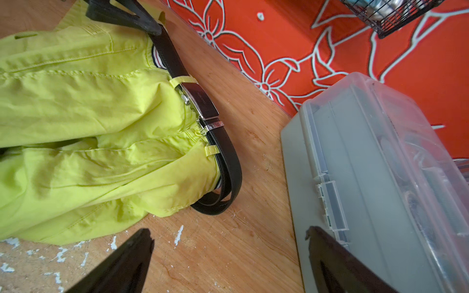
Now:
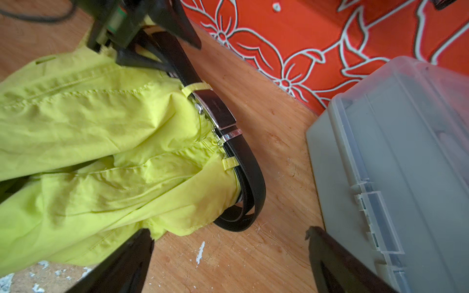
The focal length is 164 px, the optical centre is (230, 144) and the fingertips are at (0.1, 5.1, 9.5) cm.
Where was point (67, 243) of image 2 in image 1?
[51, 214]
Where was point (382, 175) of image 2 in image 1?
[337, 169]
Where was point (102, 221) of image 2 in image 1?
[88, 194]
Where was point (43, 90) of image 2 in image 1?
[26, 65]
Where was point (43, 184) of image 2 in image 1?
[26, 157]
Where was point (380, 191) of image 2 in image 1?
[335, 181]
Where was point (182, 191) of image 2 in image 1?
[166, 172]
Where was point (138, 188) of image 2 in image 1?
[123, 168]
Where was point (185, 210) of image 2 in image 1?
[168, 189]
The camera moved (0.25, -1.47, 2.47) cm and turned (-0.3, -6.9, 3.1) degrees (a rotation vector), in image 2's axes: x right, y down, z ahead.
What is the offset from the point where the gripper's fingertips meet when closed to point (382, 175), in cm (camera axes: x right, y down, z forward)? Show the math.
In image 1: (337, 169)
Lens distortion: small
With the camera's turn undone = (337, 169) rotated by (0.3, 6.9, -3.1) degrees = (369, 163)
Parallax in x = 369 - 382 = -13 px
Pixels from centre = 369 - 230 = 139 px
Depth = (focal length × move right - pixels from centre × move ahead) / parallax = (164 × 0.25 - 139 × 2.47) / (-13) = (41 - 343.33) / (-13) = -302.33 / (-13) = 23.3 cm
Right of the camera ≈ 21.7 cm
Down from the camera ≈ 4.2 cm
From the fingertips = (right, down, depth) - fingertips = (21.7, 4.2, 23.3) - (0.1, 5.1, 9.5) = (21.6, -0.9, 13.8) cm
Would the fingertips close on that exact spot? no
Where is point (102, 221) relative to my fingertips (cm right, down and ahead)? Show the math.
In image 1: (88, 194)
Lens distortion: small, but non-square pixels can throw off triangulation
Estimated depth ≈ 15.4 cm
Right of the camera ≈ -12.0 cm
Down from the camera ≈ 6.8 cm
From the fingertips = (right, down, depth) - fingertips = (-12.0, 6.8, 15.4) - (0.1, 5.1, 9.5) = (-12.1, 1.7, 5.9) cm
Would the fingertips close on that exact spot? no
